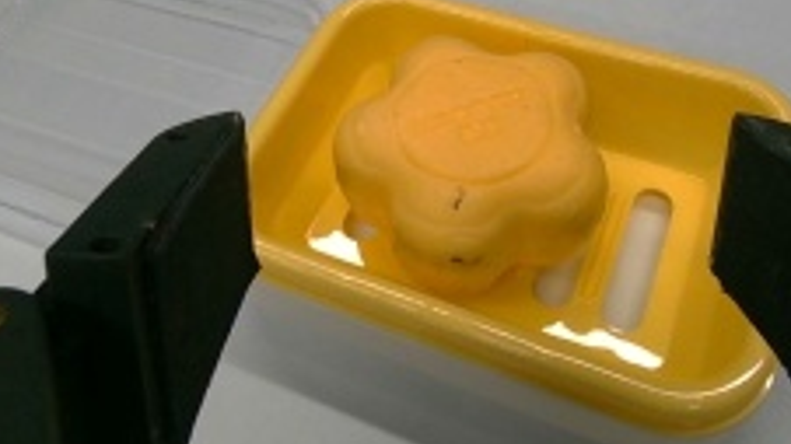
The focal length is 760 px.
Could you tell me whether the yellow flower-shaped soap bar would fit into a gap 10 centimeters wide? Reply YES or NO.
YES.
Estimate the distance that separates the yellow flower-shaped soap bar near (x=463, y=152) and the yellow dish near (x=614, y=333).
Approx. 5.8 centimeters.
